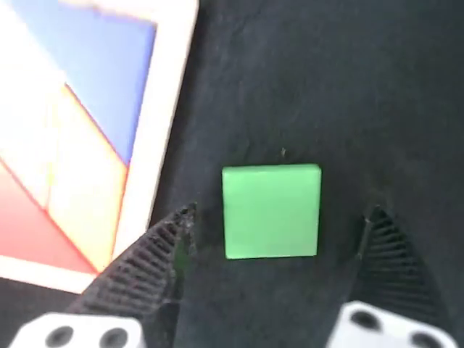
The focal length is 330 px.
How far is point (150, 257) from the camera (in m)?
0.097
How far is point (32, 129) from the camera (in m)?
0.118
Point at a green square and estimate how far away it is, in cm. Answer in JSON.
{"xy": [272, 210], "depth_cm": 12.5}
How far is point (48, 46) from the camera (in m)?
0.111
